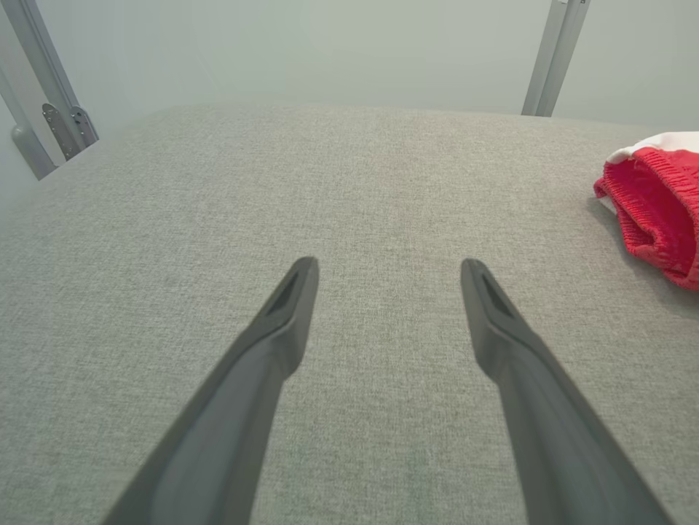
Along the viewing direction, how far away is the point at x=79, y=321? Approx. 203 millimeters.
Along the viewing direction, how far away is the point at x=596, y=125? Approx. 385 millimeters.
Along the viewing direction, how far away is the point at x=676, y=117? Approx. 673 millimeters.
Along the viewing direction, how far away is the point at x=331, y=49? Approx. 664 millimeters.
